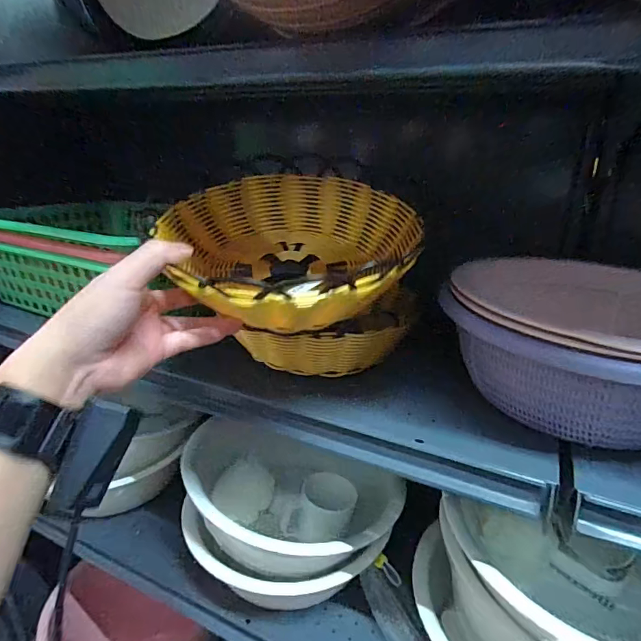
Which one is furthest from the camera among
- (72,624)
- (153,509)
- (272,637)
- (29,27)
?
(72,624)

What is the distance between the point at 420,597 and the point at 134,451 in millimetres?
497

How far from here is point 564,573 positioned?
0.546 meters

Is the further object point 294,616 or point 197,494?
point 294,616

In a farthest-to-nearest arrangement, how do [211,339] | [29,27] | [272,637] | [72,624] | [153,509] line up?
[72,624] > [153,509] > [272,637] > [29,27] > [211,339]

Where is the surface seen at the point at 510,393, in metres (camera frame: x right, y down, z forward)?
(0.196, 0.075, 0.465)

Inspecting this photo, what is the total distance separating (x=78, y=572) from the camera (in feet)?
3.396

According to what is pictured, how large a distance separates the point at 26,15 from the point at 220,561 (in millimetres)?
687

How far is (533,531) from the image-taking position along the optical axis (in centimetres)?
56.1

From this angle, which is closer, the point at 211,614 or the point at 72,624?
the point at 211,614

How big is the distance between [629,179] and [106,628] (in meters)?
1.391

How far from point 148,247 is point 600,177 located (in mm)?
491

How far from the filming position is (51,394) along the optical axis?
285 mm

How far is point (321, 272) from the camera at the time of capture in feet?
1.566

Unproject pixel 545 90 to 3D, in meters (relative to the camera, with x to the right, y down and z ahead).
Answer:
(0.251, -0.256, 0.503)

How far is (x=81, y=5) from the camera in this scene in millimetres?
493

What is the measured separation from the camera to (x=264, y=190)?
55.1cm

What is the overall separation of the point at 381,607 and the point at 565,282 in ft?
1.658

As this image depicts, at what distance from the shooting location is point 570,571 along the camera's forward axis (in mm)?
545

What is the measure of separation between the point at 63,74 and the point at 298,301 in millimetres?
423

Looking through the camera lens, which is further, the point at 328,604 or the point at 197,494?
the point at 328,604

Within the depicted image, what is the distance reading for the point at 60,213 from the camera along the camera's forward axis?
639 mm

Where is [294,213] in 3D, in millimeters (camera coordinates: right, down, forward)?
(-32, -131, 554)
